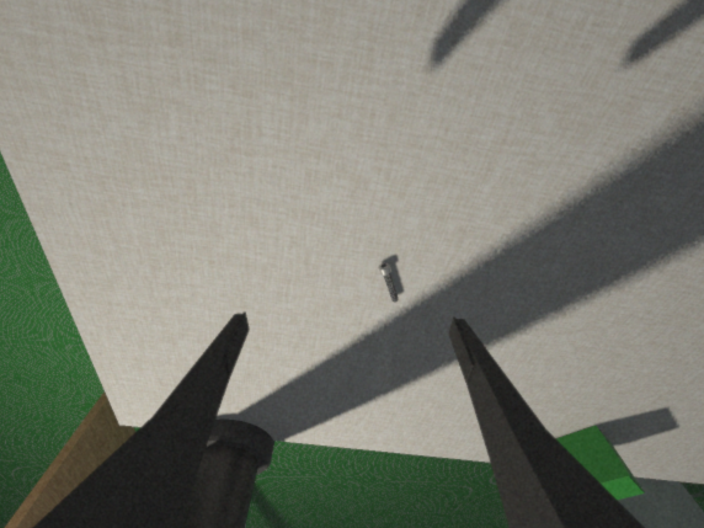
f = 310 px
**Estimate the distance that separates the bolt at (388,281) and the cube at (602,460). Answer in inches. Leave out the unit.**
11.5

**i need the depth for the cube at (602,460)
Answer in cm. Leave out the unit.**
30.2

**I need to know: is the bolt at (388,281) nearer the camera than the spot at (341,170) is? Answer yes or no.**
No.

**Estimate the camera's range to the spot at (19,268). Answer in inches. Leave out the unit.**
43.6

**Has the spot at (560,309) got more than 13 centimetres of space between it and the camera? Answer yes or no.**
Yes.

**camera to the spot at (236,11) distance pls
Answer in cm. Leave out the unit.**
13.4

